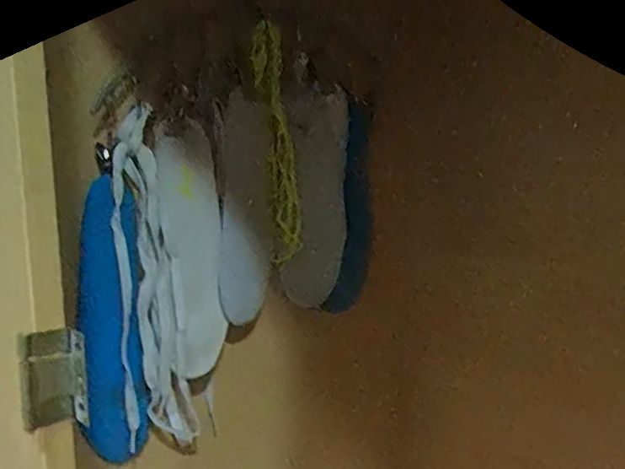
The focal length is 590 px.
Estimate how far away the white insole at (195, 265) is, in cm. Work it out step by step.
Opposite edges: (174, 122), (202, 376)
Actual size ≈ 25.6 cm
Apparent size = √((202 - 174)² + (376 - 122)²) = 256 px
Distance from the camera = focal length × actual size / apparent size = 590 × 25.6 / 256 = 59.0 cm
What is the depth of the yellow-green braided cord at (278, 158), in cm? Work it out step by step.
Opposite edges: (261, 19), (289, 259)
Actual size ≈ 27.7 cm
Apparent size = √((289 - 261)² + (259 - 19)²) = 242 px
Distance from the camera = focal length × actual size / apparent size = 590 × 27.7 / 242 = 67.5 cm
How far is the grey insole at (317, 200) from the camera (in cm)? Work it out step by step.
Opposite edges: (320, 95), (310, 307)
Actual size ≈ 25.8 cm
Apparent size = √((320 - 310)² + (307 - 95)²) = 212 px
Distance from the camera = focal length × actual size / apparent size = 590 × 25.8 / 212 = 71.8 cm
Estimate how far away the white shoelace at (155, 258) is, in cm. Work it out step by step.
Opposite edges: (131, 110), (184, 451)
Actual size ≈ 32.6 cm
Apparent size = √((184 - 131)² + (451 - 110)²) = 345 px
Distance from the camera = focal length × actual size / apparent size = 590 × 32.6 / 345 = 55.8 cm
